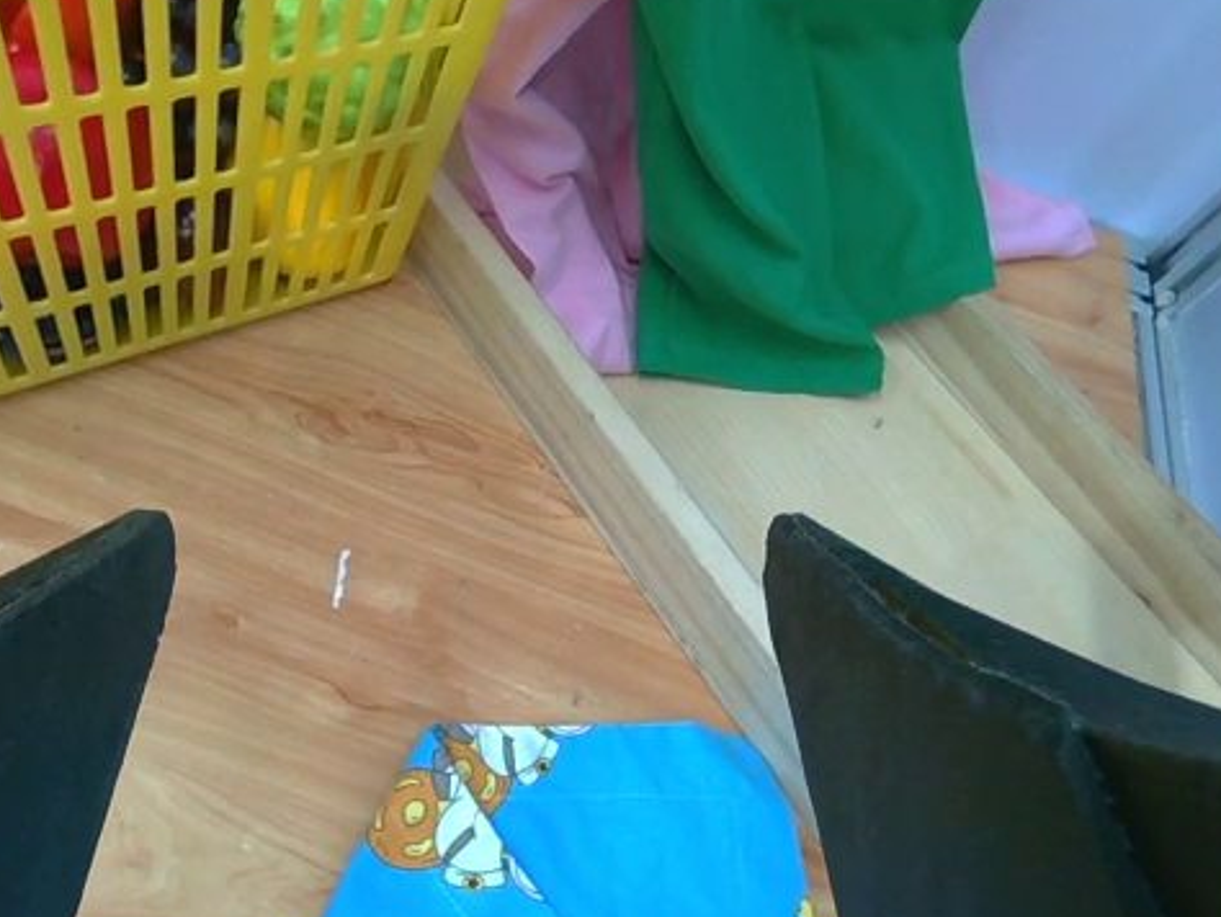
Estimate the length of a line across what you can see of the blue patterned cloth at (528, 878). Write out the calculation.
Real size: about 17.2 cm
Edge pixels: (343, 878), (804, 878)
Size in pixels = 804 - 343 = 461 px
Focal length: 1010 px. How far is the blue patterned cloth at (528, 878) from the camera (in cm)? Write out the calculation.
Distance = focal length * real size / size in pixels = 1010 * 17.2 / 461 = 37.7 cm
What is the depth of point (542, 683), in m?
0.41
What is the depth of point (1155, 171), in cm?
63.9
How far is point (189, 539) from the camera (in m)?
0.41
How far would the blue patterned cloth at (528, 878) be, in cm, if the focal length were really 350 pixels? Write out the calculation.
Distance = focal length * real size / size in pixels = 350 * 17.2 / 461 = 13.1 cm
